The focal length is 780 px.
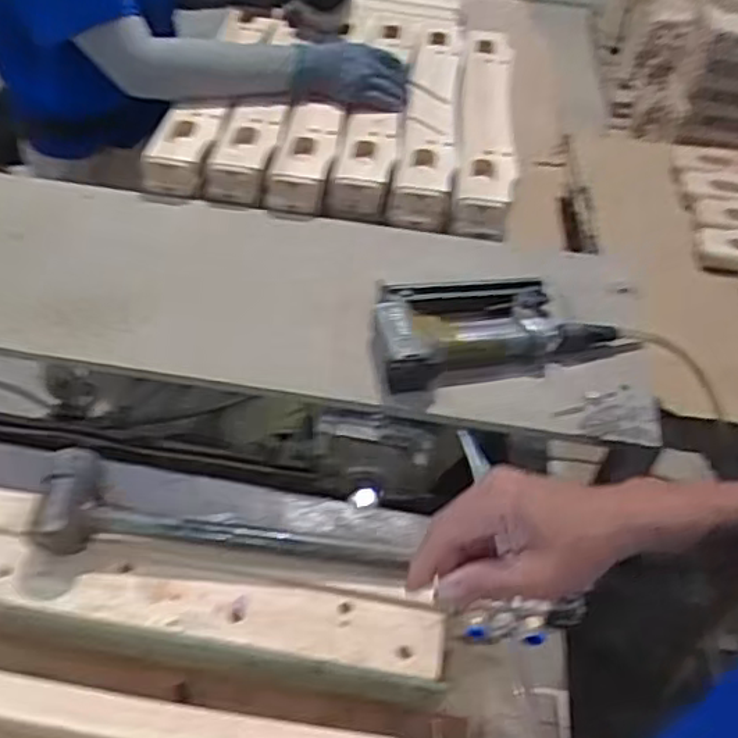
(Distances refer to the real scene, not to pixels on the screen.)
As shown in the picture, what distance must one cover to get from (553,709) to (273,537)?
280mm

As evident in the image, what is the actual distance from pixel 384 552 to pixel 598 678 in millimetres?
959

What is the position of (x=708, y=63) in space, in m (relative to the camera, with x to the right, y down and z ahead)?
(0.908, -0.818, 2.088)

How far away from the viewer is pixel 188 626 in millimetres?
611

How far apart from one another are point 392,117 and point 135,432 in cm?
50.9

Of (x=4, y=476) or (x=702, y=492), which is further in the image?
(x=4, y=476)

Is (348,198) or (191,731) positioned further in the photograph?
(348,198)

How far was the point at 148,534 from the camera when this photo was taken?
0.634 m

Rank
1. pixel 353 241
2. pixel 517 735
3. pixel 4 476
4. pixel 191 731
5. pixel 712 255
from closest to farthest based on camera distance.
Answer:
pixel 191 731 < pixel 517 735 < pixel 4 476 < pixel 353 241 < pixel 712 255

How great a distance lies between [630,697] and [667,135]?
165.6 cm

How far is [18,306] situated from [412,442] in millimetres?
409

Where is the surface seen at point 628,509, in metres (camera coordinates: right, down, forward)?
(0.164, 0.089, 0.492)

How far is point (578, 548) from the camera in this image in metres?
0.475

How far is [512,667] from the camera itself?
2.194 ft

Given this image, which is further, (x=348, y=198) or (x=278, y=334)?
(x=348, y=198)

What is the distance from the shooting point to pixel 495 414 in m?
0.732

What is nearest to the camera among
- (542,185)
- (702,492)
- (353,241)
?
(702,492)

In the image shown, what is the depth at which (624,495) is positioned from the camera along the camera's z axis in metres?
0.507

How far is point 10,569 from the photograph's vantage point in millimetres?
627

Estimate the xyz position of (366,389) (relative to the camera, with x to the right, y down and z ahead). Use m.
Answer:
(-0.003, 0.020, 0.734)

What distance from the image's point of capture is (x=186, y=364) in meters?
0.733

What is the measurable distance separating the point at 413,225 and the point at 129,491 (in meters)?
0.454

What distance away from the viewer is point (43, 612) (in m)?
0.610
